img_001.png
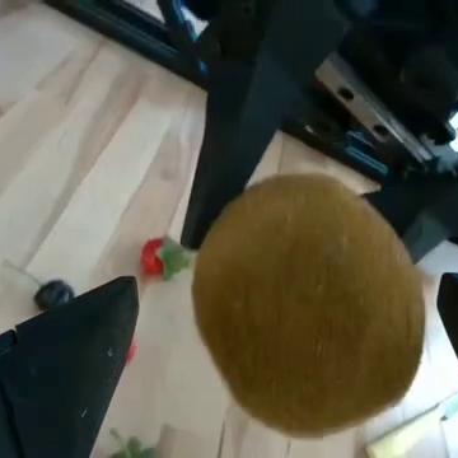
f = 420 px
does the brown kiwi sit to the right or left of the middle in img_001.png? Right.
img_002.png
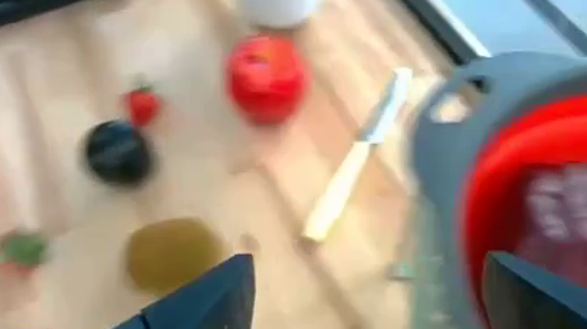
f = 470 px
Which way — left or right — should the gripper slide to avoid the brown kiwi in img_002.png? Right.
